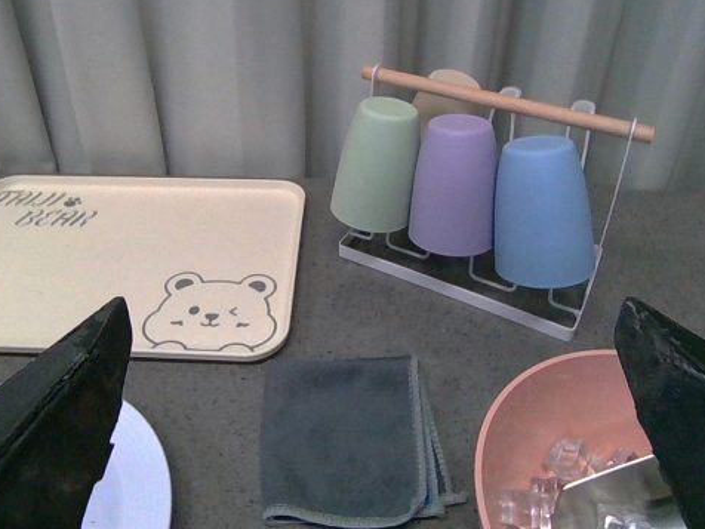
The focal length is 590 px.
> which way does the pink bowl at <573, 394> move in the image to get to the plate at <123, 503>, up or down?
down
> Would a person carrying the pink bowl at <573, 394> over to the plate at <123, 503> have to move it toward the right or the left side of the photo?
left
